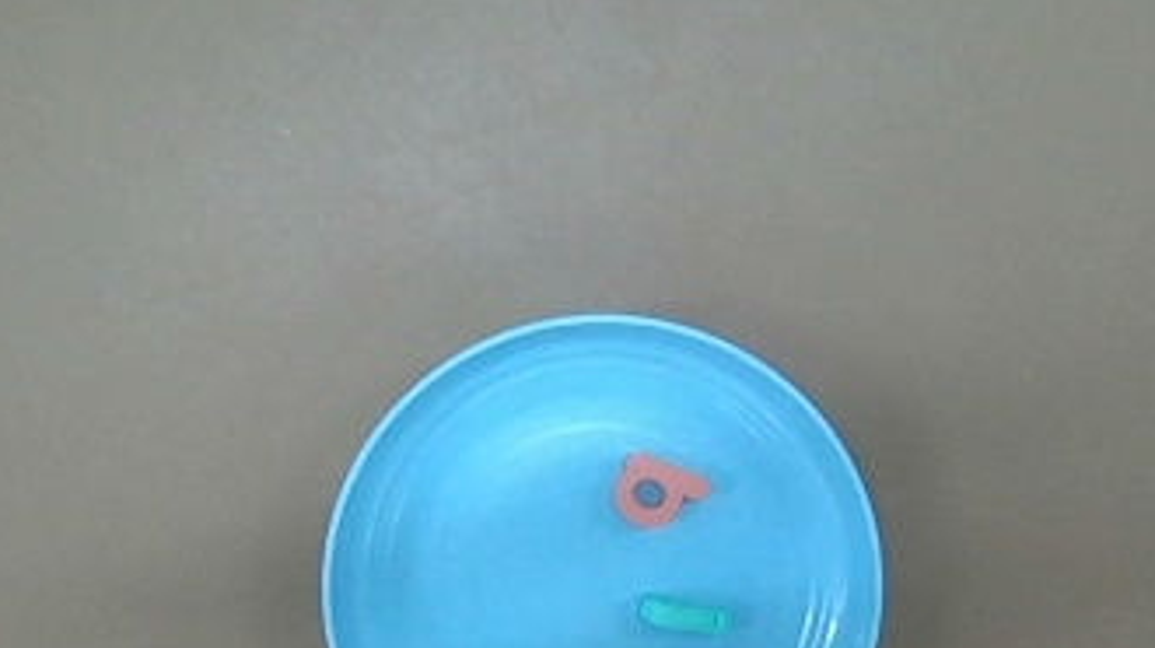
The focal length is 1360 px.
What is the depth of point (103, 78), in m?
0.480
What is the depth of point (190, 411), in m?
0.498
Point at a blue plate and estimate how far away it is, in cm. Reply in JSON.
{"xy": [607, 555], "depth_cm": 49.8}
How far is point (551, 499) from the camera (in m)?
0.495
